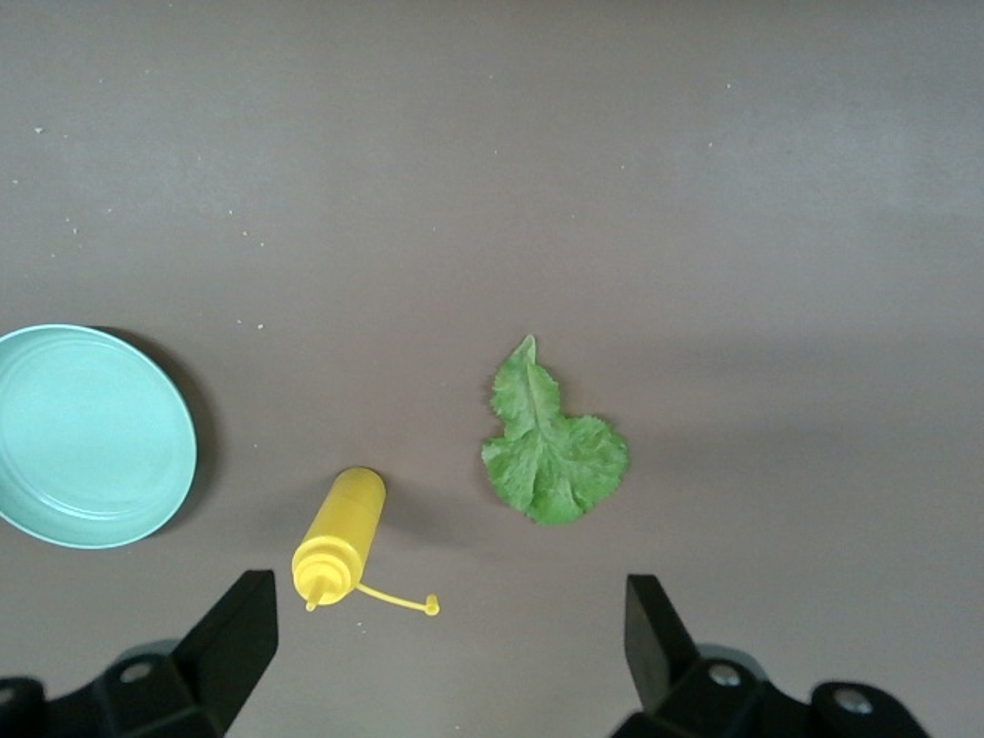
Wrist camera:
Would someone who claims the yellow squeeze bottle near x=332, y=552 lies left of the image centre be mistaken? no
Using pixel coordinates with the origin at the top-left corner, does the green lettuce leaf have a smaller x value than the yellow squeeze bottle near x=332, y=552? no
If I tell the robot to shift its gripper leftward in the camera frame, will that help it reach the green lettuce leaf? no
